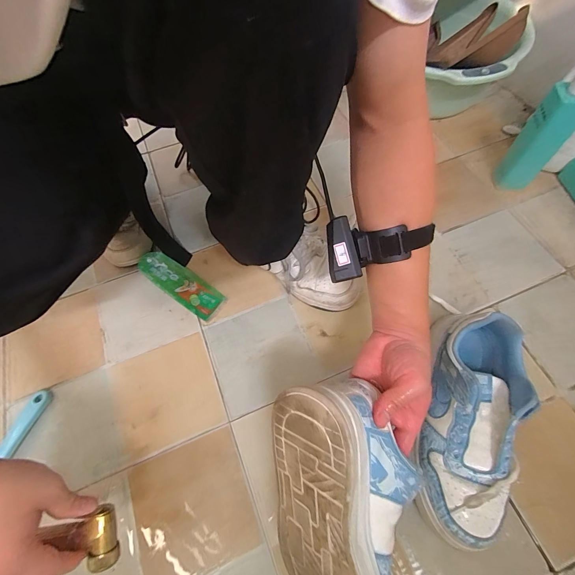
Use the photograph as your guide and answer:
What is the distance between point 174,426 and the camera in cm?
43.9

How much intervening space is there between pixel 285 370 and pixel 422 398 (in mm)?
207

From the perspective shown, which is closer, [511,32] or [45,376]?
[45,376]

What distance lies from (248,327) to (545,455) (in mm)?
460

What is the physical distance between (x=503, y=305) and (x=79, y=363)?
69.3 centimetres

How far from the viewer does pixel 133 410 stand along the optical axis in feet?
1.465

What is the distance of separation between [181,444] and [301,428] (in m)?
0.245

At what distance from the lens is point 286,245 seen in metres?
0.450

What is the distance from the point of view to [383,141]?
28.9 cm

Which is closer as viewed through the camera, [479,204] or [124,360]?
[124,360]

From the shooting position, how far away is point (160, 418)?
17.47 inches

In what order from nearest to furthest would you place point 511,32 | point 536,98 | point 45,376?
point 45,376
point 511,32
point 536,98

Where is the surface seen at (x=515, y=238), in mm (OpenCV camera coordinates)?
(426, -92, 571)

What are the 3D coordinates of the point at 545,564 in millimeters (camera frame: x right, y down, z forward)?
(311, 334, 368)

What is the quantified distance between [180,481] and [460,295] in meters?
0.511

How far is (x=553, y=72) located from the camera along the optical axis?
0.696 metres

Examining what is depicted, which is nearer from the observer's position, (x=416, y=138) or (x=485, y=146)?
(x=416, y=138)

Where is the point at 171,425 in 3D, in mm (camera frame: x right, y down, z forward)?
(-167, 199, 439)

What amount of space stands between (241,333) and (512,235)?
1.750 ft

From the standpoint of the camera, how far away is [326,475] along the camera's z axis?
25.9cm

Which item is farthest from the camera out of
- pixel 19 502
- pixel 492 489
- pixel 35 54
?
pixel 492 489

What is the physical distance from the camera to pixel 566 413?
0.439 meters

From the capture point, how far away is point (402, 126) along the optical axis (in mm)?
279
